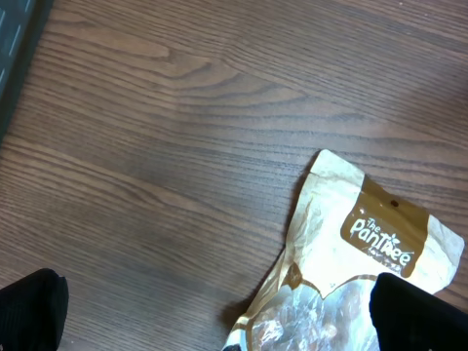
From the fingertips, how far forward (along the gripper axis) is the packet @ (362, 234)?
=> 5.5 in.
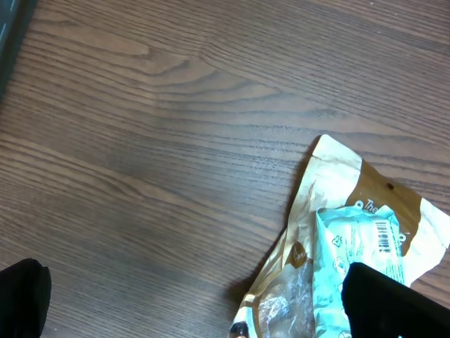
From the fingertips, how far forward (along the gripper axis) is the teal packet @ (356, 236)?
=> 4.7 in.
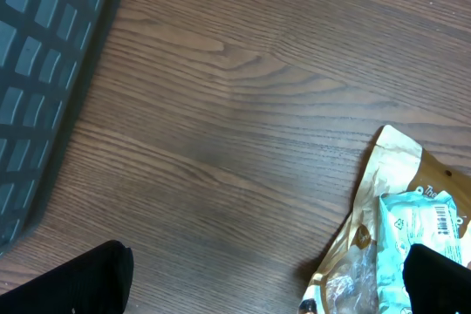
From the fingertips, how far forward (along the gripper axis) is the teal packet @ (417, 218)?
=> 4.8 in.
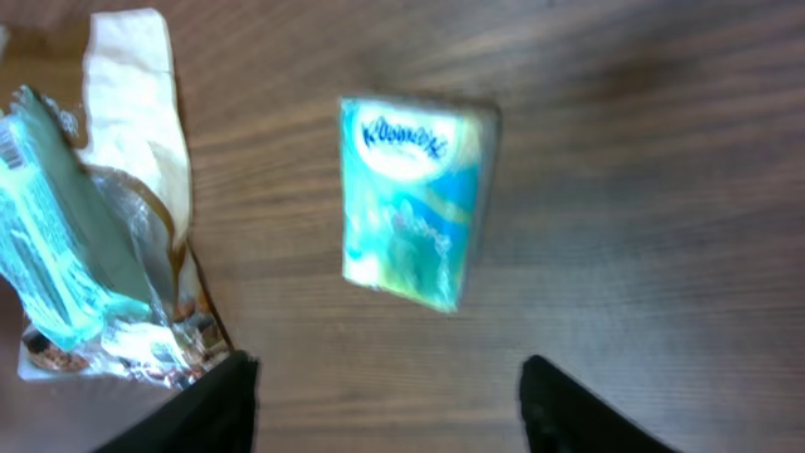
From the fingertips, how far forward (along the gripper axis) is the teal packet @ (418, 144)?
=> 2.3 in.
